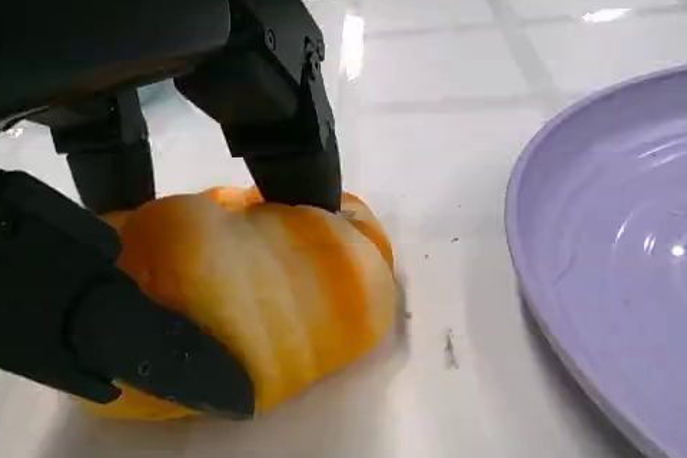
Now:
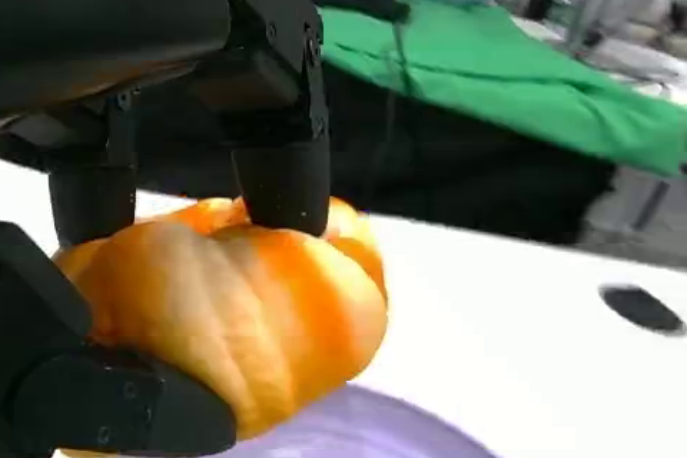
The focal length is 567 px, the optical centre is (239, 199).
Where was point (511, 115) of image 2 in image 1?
out of view
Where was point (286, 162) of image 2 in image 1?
moved
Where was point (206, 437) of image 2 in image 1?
on the gripper
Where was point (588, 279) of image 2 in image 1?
out of view
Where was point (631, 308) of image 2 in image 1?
out of view
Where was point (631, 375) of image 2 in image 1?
out of view
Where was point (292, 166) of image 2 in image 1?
moved
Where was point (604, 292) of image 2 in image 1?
out of view
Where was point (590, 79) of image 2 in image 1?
out of view
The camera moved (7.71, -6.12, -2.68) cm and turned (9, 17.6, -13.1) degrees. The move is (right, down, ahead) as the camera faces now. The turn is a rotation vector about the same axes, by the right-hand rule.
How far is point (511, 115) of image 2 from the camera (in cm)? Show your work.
Match in image 1: out of view, so can't triangulate
Depth by eye ≈ 61.5 cm
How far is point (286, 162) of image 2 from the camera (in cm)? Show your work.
Match in image 1: it moved, so can't triangulate
Depth by eye ≈ 14.0 cm
